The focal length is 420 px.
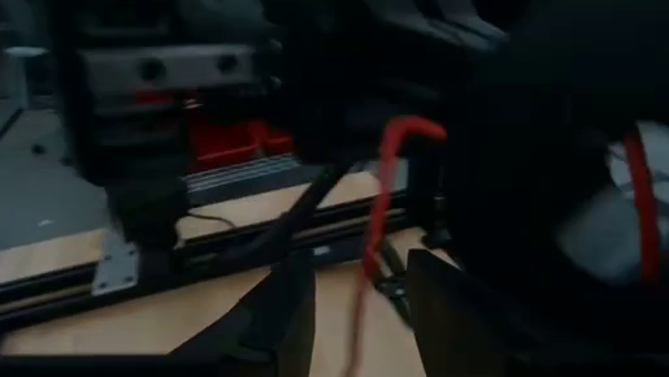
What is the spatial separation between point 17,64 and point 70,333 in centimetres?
259.8

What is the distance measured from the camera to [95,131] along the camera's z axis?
10.3 cm

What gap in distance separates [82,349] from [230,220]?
0.816ft

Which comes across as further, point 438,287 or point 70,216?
point 70,216

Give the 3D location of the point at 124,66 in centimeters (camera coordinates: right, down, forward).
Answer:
(-5.0, -2.9, 9.8)

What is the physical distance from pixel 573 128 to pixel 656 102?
1.6 cm

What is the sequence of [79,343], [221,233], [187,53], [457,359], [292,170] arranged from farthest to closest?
[292,170] → [221,233] → [79,343] → [187,53] → [457,359]

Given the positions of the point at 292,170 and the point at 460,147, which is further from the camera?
the point at 292,170

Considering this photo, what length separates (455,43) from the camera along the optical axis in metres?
0.110

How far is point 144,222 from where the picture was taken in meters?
0.475

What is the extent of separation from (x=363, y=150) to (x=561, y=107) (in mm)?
54

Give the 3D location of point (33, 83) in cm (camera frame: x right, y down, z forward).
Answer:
(-179.9, -62.3, 245.0)

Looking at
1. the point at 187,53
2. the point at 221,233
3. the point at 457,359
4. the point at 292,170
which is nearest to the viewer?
the point at 457,359

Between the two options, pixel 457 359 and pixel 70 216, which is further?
pixel 70 216

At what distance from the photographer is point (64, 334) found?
46.8 centimetres

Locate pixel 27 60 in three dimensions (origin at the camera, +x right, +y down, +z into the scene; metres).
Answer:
(-1.773, -0.739, 2.375)

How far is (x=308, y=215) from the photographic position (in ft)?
1.800

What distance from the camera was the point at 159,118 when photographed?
0.370ft

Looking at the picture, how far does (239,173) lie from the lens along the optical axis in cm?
190.6

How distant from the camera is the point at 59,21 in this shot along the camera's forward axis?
9.2 centimetres

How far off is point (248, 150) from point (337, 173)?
142.1 centimetres

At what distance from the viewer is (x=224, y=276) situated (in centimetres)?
54.1
